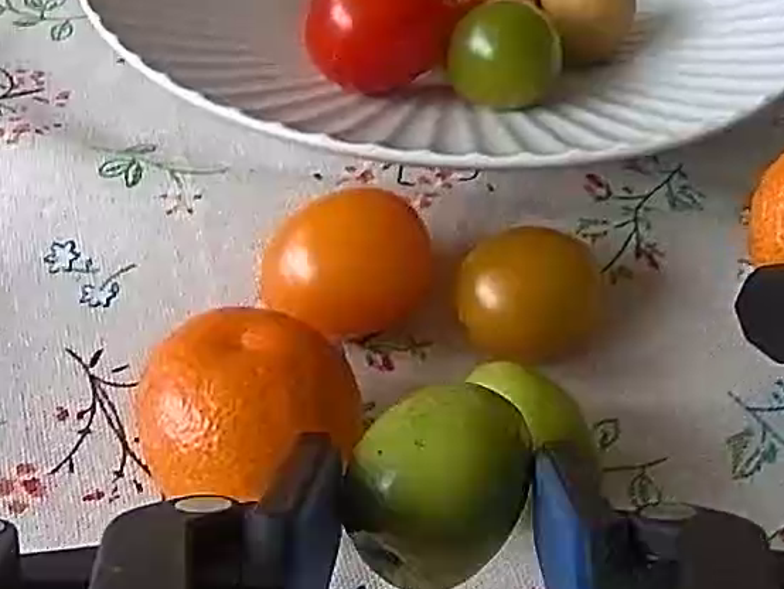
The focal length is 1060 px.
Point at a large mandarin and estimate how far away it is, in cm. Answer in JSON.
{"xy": [241, 401], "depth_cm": 17.6}
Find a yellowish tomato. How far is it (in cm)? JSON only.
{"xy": [527, 292], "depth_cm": 21.8}
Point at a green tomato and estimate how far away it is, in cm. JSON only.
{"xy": [503, 54], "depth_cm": 24.5}
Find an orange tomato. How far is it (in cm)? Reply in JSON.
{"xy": [347, 259], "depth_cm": 21.8}
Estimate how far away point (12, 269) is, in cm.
23.7
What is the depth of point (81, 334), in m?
0.227
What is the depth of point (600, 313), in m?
0.240
